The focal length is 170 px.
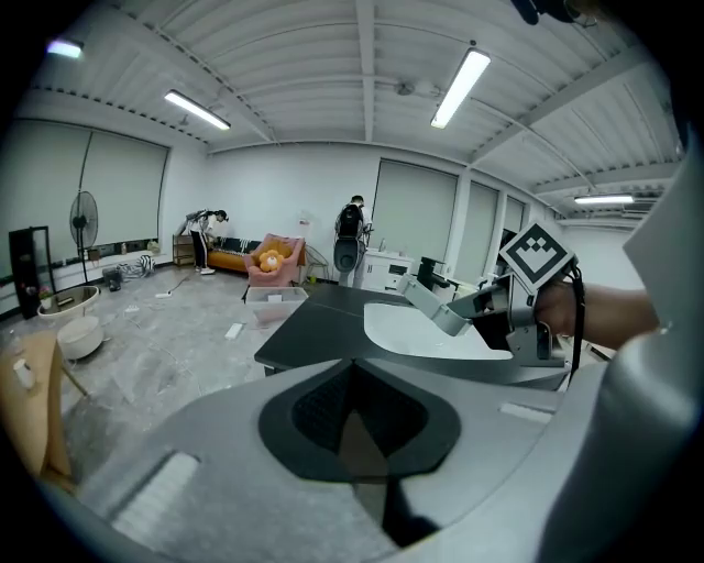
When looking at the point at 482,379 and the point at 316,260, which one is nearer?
the point at 482,379

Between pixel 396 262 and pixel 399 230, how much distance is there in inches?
33.13

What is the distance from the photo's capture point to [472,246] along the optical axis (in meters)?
2.953

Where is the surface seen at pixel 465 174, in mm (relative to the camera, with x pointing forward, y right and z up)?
(2533, 2238, 2055)

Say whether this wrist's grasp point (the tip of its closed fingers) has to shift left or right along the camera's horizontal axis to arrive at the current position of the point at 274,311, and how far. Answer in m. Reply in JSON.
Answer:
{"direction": "left", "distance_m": 0.762}

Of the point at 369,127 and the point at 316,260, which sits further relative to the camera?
the point at 316,260

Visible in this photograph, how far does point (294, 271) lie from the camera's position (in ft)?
7.374

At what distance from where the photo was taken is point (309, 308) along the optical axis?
0.447m

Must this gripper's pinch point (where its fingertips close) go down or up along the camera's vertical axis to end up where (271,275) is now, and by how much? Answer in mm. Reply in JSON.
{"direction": "up", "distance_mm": 98}

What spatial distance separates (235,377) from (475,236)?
13.779ft

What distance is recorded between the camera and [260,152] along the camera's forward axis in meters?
2.725

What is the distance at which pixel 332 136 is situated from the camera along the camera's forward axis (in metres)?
2.491

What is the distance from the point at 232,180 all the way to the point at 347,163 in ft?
8.285

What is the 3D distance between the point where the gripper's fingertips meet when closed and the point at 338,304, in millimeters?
404

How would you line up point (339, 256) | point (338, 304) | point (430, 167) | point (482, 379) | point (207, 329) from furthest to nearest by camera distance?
1. point (430, 167)
2. point (339, 256)
3. point (207, 329)
4. point (338, 304)
5. point (482, 379)

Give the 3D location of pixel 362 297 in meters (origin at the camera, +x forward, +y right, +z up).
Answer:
(0.605, 0.041, -0.067)

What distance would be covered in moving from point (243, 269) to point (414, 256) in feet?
10.672

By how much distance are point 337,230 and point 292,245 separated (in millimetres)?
705

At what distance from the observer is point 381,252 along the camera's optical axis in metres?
2.672

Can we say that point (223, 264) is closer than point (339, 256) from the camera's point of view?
No

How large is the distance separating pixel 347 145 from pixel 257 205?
2.119 metres

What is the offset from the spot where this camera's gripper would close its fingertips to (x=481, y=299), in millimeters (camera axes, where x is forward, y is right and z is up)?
(81, 169, 26)

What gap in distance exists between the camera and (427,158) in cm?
261.7

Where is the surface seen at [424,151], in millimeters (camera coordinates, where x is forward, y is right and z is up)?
(2391, 1304, 2299)

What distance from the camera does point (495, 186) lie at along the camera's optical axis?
2.504m

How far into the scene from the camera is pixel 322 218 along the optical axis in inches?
116.53

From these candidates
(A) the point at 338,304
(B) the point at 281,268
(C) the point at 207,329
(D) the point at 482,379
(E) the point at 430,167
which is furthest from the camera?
(E) the point at 430,167
